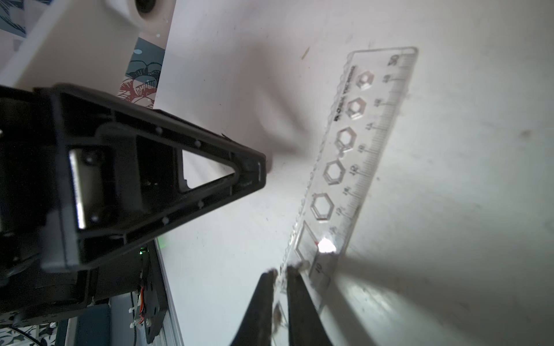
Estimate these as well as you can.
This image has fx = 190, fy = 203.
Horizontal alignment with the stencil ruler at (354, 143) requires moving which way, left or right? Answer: right
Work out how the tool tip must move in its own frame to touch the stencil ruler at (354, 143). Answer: right by 1.4 inches, up by 2.3 inches, forward by 0.9 inches
